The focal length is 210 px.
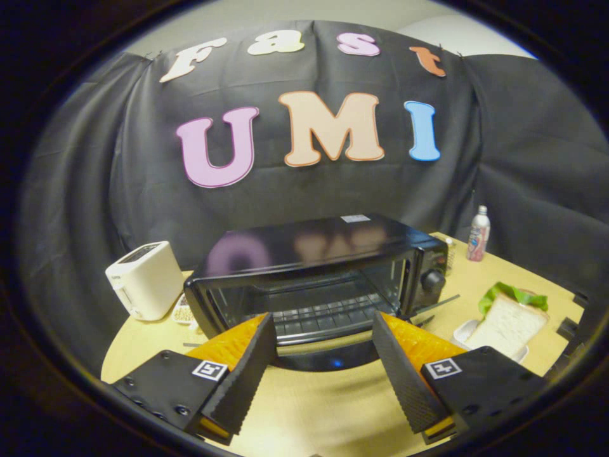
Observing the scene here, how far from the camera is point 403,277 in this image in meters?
0.254

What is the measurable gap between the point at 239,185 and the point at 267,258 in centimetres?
51.7

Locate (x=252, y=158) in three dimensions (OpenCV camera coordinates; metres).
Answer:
(-0.182, -0.269, 0.655)

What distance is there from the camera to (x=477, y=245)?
477 millimetres

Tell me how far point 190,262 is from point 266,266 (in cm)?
66.7

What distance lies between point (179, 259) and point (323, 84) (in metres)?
0.941

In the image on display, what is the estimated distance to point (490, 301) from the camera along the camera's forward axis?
7.90 inches

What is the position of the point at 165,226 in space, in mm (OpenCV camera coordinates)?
(-547, -14, 684)

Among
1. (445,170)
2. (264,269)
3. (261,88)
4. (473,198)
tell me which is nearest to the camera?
(264,269)

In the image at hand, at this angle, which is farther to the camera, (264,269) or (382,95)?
(382,95)

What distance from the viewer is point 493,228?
73.5cm

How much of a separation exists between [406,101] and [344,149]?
0.391 metres

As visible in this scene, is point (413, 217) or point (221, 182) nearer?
point (221, 182)

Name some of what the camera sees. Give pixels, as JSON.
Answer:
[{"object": "open toaster oven", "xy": [318, 279]}]

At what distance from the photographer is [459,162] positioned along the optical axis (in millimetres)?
707

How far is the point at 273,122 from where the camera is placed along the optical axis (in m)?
0.617

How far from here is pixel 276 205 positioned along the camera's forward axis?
2.336 ft

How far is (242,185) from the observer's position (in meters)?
0.681
